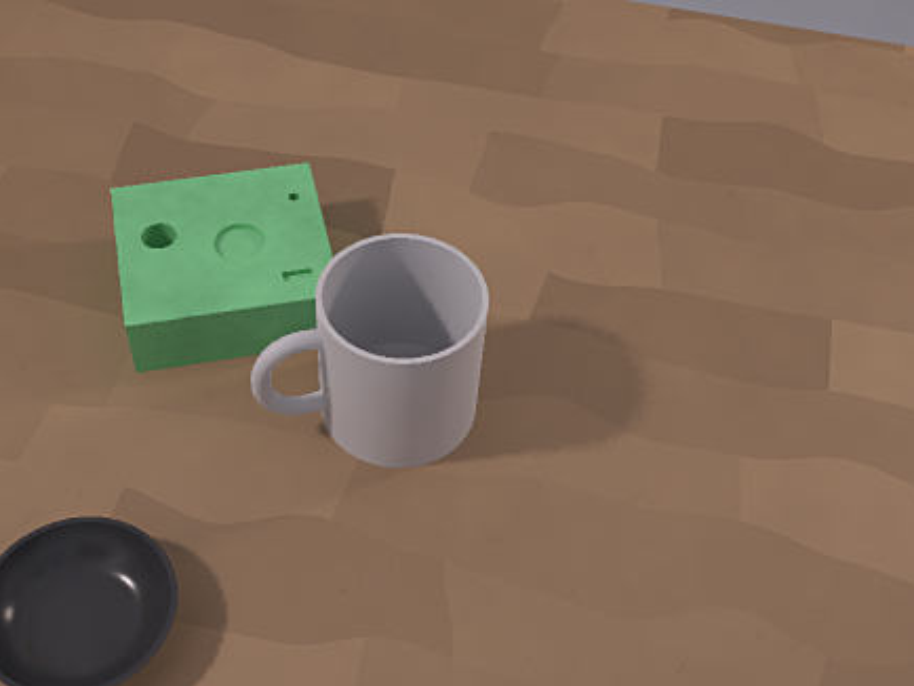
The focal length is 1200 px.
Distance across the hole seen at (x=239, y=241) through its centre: 3 centimetres
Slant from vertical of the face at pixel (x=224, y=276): 90°
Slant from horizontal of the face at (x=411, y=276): 90°
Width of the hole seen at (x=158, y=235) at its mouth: 2 centimetres
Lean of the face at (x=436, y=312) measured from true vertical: 0°
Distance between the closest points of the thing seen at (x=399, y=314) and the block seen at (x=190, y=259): 1 centimetre
